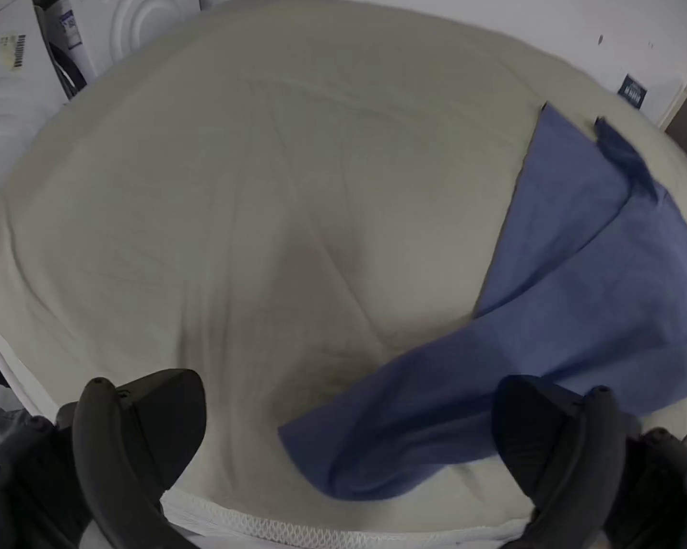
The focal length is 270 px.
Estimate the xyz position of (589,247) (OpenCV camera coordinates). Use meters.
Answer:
(0.203, -0.018, 0.163)

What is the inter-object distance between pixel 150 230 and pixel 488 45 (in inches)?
28.30

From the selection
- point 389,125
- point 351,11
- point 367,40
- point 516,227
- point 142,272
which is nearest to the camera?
point 142,272

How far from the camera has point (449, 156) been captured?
19.8 centimetres

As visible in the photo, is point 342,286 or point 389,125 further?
point 389,125

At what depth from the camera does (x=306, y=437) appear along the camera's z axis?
11.2cm

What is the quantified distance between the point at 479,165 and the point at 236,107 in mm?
232

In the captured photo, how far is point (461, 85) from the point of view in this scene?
26.6cm

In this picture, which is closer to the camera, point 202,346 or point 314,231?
point 202,346

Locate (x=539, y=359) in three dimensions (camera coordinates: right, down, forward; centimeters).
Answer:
(11.6, 5.4, 13.1)

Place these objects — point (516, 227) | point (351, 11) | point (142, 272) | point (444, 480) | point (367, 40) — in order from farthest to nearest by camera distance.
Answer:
point (351, 11), point (367, 40), point (516, 227), point (142, 272), point (444, 480)

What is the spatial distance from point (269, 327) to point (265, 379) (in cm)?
2.7

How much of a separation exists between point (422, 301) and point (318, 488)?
0.110 metres

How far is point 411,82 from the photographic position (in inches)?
9.96

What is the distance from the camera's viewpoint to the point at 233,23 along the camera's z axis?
376mm

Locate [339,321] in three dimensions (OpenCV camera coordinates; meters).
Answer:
(-0.002, 0.024, 0.140)

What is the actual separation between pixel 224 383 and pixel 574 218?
28.6cm

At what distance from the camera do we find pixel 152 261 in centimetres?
14.9

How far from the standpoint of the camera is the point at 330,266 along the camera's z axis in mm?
153

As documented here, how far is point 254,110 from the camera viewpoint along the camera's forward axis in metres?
0.215

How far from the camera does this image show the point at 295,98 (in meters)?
0.225

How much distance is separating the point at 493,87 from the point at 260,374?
0.420m

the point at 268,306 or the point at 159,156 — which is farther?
the point at 159,156
